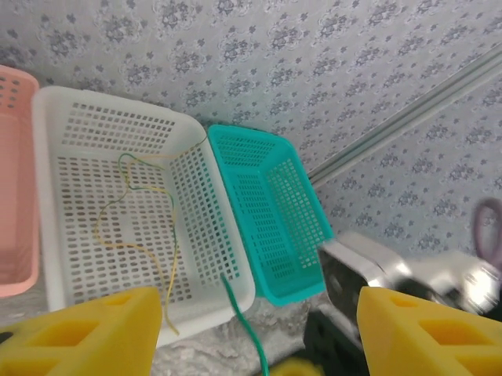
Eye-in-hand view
* **the white basket at 208,228 sideways correction:** 0.084 m to the left.
* **fingers to the white basket at 208,228 forward along the gripper's axis:** 0.370 m.
